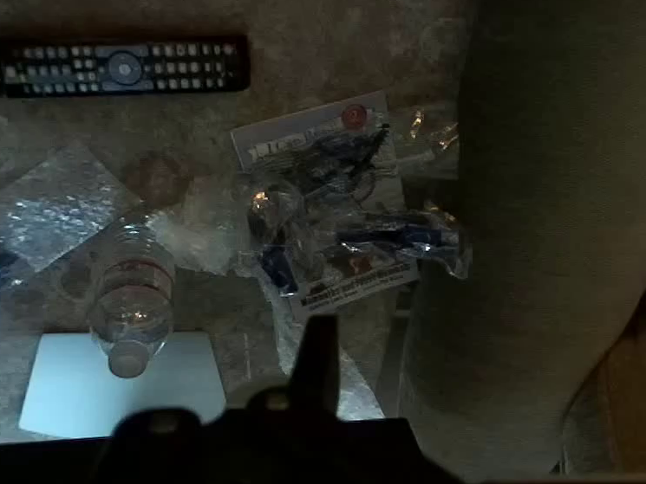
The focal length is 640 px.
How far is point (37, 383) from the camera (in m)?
0.70
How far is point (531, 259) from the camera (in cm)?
61.5
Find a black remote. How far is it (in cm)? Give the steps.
Location: (32, 69)
Opposite edges: (110, 41), (111, 95)
Size in pixels = sqrt((111 - 110)^2 + (95 - 41)^2) = 54 px
Physical size: about 4.4 cm
Distance = focal length * physical size / size in pixels = 640 * 4.4 / 54 = 52.1 cm
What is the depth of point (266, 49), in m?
0.58
